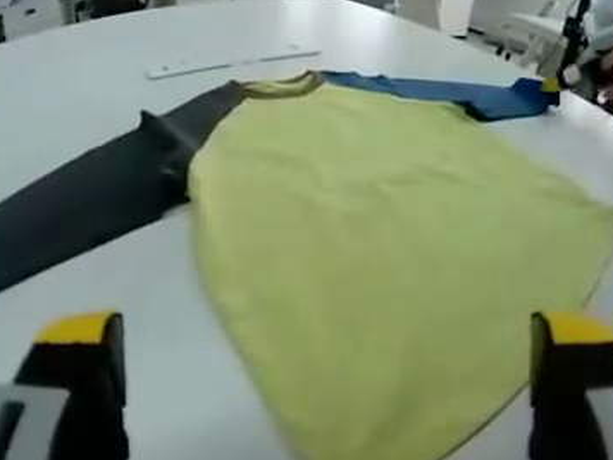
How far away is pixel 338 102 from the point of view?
41.8 centimetres

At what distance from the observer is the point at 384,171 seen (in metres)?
0.321

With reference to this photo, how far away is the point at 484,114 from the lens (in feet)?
1.384

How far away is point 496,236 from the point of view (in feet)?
0.868

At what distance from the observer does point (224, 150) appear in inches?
12.78

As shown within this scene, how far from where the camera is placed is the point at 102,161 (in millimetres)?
301

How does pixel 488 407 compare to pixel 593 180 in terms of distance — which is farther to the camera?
pixel 593 180

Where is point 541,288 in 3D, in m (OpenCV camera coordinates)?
(0.170, 0.050, 0.225)

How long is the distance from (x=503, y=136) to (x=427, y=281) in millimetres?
273

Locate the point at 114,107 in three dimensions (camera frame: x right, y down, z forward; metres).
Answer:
(-0.239, -0.140, 0.385)

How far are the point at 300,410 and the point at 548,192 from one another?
314mm

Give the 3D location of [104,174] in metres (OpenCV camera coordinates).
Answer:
(-0.182, -0.042, 0.287)

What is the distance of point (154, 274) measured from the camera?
0.222m

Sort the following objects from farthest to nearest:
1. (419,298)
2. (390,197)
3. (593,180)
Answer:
(593,180), (390,197), (419,298)

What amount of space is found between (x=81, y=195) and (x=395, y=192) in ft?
0.878

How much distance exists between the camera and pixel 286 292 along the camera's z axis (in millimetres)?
220

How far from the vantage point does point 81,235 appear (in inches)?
9.28

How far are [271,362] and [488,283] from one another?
0.504ft

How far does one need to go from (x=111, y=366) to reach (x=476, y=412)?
0.175 meters

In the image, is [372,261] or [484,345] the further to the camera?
[372,261]

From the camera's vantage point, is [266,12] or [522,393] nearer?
[522,393]

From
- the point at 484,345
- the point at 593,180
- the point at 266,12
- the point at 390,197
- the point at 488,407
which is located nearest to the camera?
the point at 488,407

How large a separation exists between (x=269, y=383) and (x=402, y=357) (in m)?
0.073
